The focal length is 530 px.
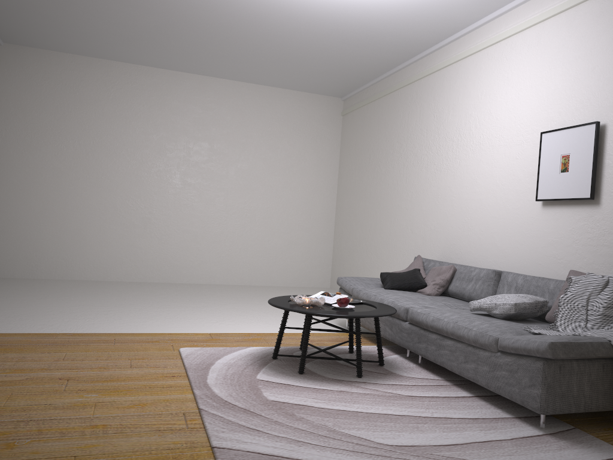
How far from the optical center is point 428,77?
635 cm

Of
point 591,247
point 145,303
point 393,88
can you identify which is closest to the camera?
point 591,247

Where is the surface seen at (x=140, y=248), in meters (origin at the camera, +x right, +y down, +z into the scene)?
(-2.80, 0.26, 7.93)

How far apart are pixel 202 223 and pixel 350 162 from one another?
2.52 metres

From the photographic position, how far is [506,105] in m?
4.96

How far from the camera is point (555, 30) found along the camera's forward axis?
4433 millimetres

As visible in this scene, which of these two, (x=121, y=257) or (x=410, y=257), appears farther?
(x=121, y=257)

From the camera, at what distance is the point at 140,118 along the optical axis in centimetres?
788

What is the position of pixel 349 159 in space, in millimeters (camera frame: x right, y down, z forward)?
(357, -1152, 8540)

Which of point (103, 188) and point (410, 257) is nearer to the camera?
point (410, 257)

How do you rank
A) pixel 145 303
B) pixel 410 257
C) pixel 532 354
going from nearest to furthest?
pixel 532 354 < pixel 145 303 < pixel 410 257

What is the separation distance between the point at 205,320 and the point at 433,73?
3.81m

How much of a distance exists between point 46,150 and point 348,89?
4.52 metres

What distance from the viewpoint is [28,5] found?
5846 mm

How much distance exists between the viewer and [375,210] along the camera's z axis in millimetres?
7495

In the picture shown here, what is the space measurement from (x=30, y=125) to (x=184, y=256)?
2794 millimetres

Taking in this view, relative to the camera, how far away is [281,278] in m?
8.70

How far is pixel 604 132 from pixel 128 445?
12.1 ft

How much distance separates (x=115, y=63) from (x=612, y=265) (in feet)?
23.0

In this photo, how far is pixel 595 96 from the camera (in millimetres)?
3994

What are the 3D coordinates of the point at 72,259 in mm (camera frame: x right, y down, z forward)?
(-3665, 409, 7624)

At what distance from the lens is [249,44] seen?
6601 mm

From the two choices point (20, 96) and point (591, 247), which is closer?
point (591, 247)
